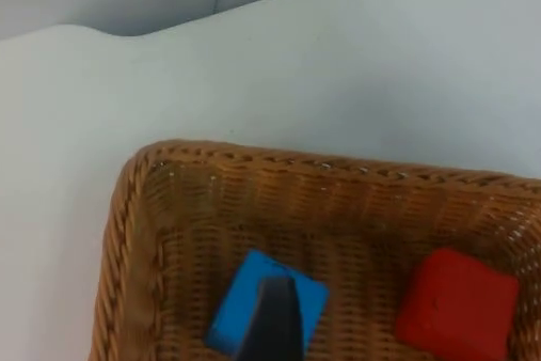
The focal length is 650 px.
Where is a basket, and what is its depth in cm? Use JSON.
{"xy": [349, 221], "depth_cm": 43.1}
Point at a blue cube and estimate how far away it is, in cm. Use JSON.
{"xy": [225, 333], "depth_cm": 34.6}
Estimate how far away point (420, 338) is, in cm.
38.9
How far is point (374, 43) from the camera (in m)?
0.523
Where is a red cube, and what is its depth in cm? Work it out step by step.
Position in the image: (456, 314)
Edges: (442, 359), (481, 263)
Span in pixels = √((481 − 442)² + (359 − 263)²) = 104 px
Real span ≈ 6.5 cm
Distance = focal length × real span ÷ span in pixels = 650 × 6.5 ÷ 104 = 40.6 cm
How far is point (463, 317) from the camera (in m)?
0.371
